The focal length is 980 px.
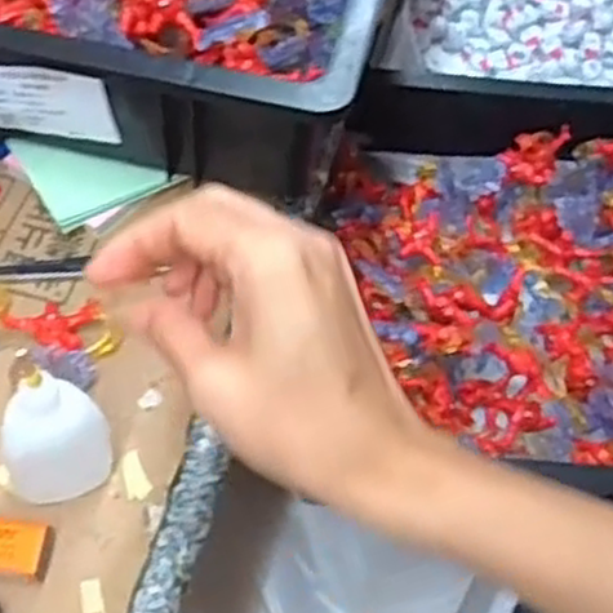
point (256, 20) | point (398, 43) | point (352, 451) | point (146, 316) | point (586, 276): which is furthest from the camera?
point (398, 43)

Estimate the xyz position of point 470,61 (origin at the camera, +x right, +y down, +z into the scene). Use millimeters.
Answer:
(163, -245, 972)

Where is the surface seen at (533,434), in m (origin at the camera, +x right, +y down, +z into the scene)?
(0.141, 0.079, 0.625)

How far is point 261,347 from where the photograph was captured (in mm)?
310

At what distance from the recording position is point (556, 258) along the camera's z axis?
0.682 meters

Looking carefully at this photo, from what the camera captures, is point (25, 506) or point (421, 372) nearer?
point (25, 506)

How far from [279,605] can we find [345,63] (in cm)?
37.3

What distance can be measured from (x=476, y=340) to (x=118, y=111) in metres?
0.264

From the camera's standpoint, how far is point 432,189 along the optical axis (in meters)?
0.708

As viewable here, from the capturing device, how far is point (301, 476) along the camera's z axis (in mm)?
308

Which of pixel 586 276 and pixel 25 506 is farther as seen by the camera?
pixel 586 276

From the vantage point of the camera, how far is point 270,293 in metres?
0.307

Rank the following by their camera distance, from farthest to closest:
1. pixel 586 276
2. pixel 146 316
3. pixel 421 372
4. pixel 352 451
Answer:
pixel 586 276
pixel 421 372
pixel 146 316
pixel 352 451

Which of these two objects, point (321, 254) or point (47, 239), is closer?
point (321, 254)

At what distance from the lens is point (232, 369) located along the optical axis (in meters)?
0.313

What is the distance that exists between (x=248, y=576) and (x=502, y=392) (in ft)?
0.671

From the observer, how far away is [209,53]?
507mm

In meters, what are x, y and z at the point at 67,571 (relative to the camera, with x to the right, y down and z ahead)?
(-0.102, 0.112, 0.421)

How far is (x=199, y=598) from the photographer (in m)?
0.641

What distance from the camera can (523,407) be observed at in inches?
23.85

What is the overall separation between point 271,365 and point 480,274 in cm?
40.3

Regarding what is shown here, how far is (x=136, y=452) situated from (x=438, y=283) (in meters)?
0.268

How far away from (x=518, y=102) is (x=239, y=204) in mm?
411
